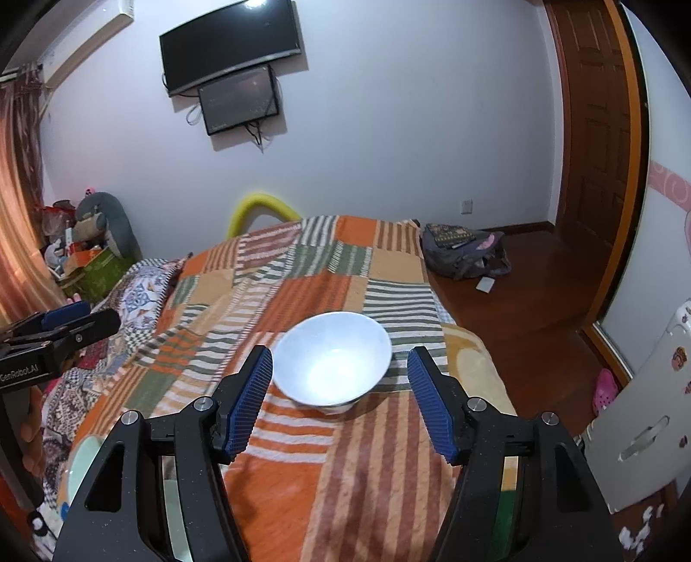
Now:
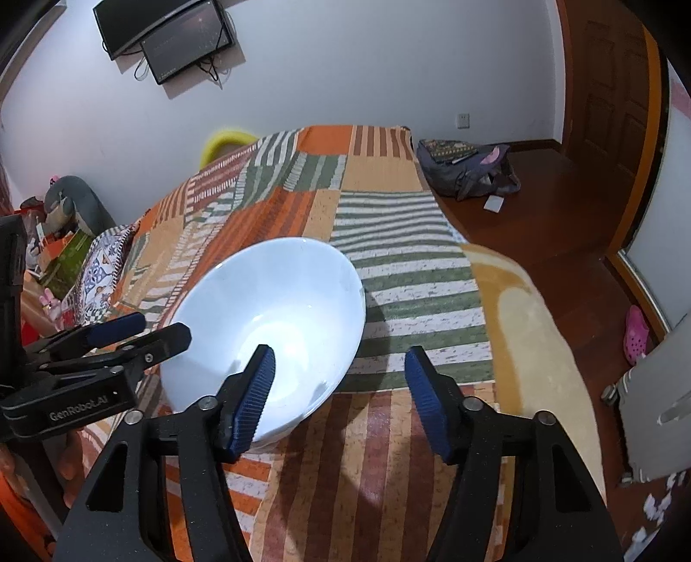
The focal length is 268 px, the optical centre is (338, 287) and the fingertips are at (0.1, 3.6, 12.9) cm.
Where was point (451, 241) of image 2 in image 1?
[436, 321]
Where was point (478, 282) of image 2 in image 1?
[446, 344]
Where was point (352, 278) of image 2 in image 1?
[384, 339]
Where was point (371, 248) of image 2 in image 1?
[388, 322]
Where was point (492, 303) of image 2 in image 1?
[454, 354]
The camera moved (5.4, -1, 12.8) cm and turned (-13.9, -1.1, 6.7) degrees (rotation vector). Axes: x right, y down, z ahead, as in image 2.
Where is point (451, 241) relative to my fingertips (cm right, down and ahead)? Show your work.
Same point in image 1: (436, 321)
Lens distortion: small
With the camera's turn undone = (436, 321) rotated by (13.9, 1.1, -6.7) degrees = (442, 244)
Parallax in x = 442 - 451 = -9 px, too small to triangulate
Depth by eye ≈ 24.0 cm
Right of the camera ≈ 11.0 cm
Down from the camera ≈ -4.4 cm
Offset = (right, down, depth) - fingertips = (11.0, -4.4, 24.0) - (0.1, 3.6, 12.9) = (10.9, -8.0, 11.1) cm
If I closed now, would that point be between the fingertips? no
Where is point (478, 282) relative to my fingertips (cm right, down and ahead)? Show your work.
Same point in image 1: (446, 344)
Lens distortion: too large to triangulate
Depth by eye ≈ 19.8 cm
Right of the camera ≈ 11.5 cm
Down from the camera ≈ -0.4 cm
Offset = (right, down, depth) - fingertips = (11.5, -0.4, 19.8) - (0.1, 3.6, 12.9) = (11.4, -4.0, 6.9) cm
If I closed now, would that point be between the fingertips? no
